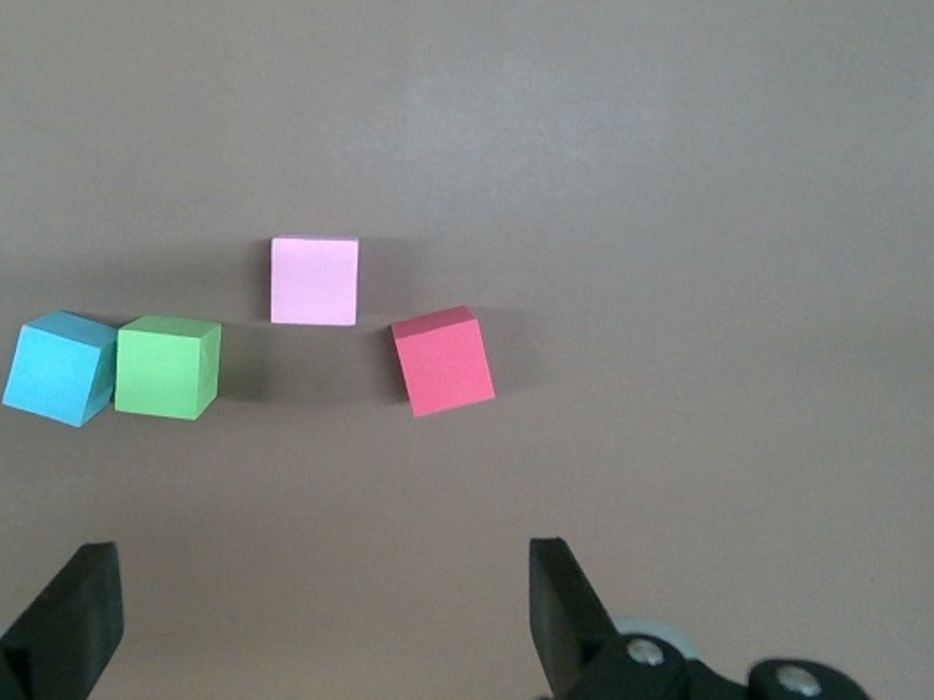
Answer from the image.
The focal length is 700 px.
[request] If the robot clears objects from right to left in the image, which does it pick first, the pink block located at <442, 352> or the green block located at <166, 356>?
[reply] the pink block
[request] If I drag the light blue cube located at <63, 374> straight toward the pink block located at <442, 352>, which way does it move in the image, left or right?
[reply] right
